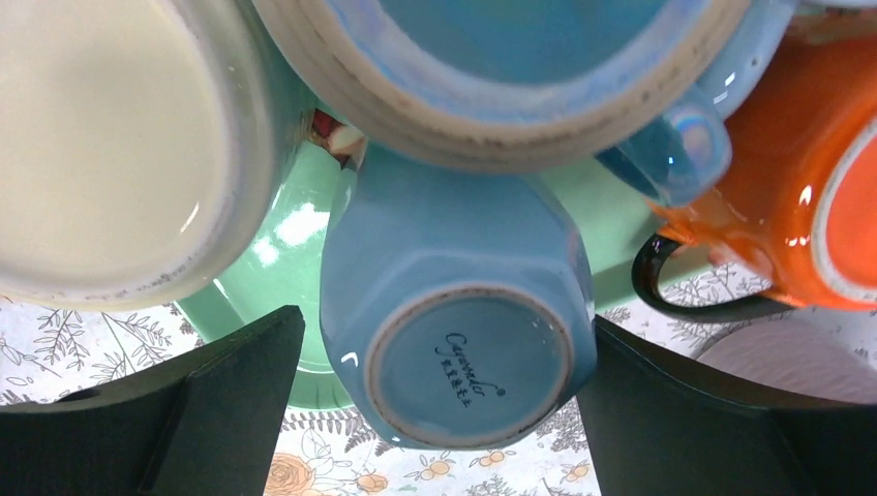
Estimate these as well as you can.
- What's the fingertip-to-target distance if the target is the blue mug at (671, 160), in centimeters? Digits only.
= 8.3
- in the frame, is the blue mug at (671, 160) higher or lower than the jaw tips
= higher
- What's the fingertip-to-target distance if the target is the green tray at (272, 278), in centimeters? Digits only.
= 9.7
